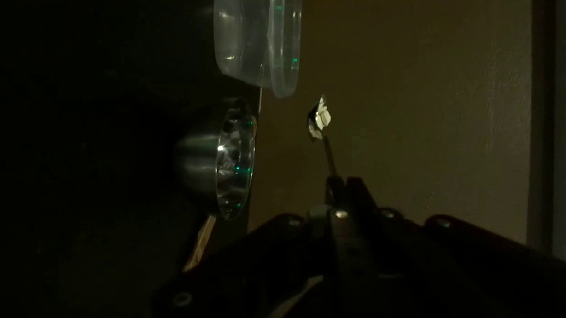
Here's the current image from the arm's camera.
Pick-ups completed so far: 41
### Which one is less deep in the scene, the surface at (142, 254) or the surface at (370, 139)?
The surface at (142, 254), by the look of it.

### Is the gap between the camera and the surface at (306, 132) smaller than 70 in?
Yes.

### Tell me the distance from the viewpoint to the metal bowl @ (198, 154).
Roughly 11.3 in from the viewpoint.

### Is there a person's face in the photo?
No

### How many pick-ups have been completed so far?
41 pick-ups

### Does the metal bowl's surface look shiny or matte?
Shiny

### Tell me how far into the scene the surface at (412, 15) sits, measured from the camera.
Depth: 26.5 in.

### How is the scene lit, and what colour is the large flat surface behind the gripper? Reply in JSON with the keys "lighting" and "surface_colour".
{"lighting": "dim", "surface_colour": "brown"}

